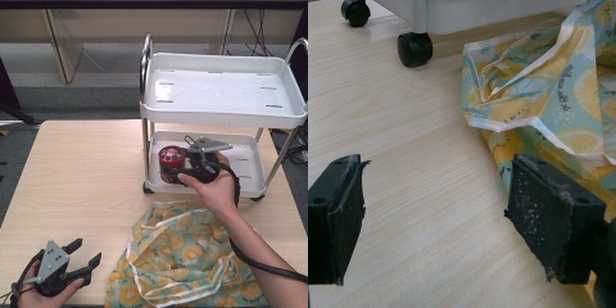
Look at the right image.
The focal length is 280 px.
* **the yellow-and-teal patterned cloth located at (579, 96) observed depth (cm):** 18.4
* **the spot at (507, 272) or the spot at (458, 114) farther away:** spot at (458, 114)
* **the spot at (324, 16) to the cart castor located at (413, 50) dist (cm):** 29.2
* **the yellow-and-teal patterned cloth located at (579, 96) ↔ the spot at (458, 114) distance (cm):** 11.3
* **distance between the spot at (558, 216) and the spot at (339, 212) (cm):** 6.0
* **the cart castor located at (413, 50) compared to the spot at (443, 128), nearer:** spot at (443, 128)
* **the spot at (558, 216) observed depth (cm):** 8.3
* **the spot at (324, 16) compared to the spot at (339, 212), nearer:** spot at (339, 212)
